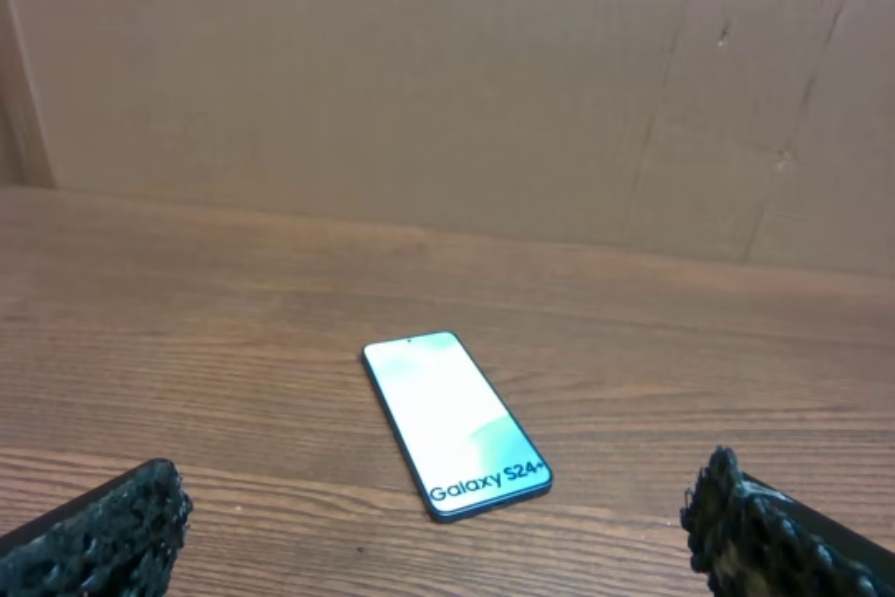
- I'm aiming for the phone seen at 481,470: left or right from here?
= right
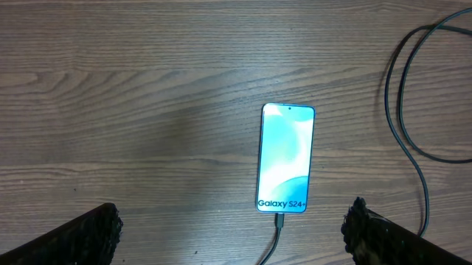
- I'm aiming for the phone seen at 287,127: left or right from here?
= right
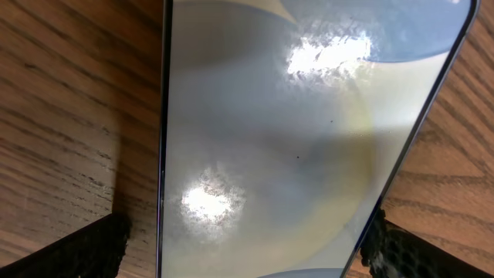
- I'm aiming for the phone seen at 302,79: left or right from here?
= right
